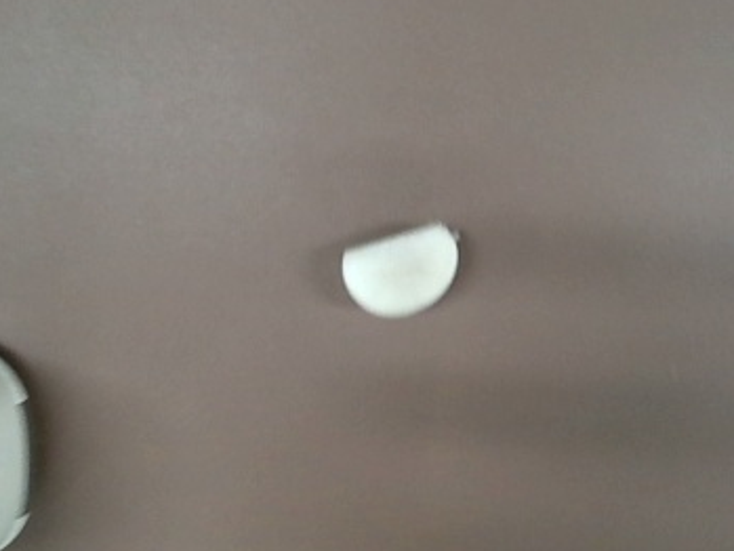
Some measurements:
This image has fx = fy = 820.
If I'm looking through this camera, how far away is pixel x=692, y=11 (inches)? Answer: 17.8
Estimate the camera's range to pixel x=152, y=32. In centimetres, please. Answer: 45.1
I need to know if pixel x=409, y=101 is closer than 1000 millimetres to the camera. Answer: yes
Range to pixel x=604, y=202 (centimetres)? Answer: 46.4
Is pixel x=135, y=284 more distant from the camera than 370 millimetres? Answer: yes
